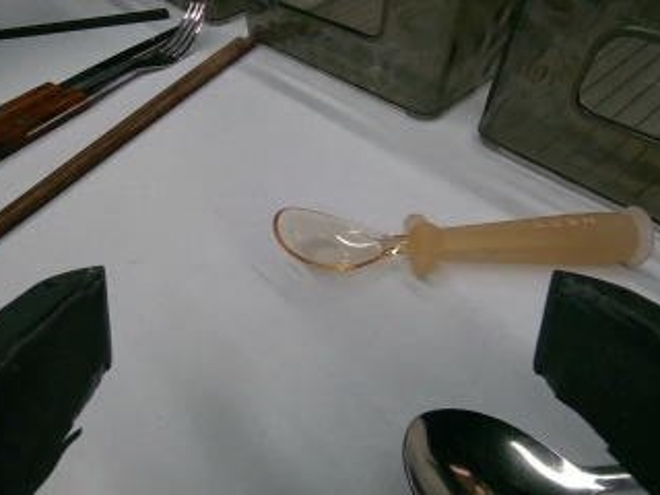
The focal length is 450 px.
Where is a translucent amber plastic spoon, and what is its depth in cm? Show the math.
Location: (584, 238)
Edges: (279, 241), (652, 239)
Span in the image = sqrt((652 - 279)^2 + (241 - 239)^2) = 373 px
Actual span ≈ 12.8 cm
Distance = focal length * actual span / span in the image = 450 * 12.8 / 373 = 15.4 cm
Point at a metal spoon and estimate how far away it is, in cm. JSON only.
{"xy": [471, 456], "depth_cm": 10.6}
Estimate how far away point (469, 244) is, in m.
0.160
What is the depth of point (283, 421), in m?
0.132
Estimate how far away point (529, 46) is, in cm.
17.0
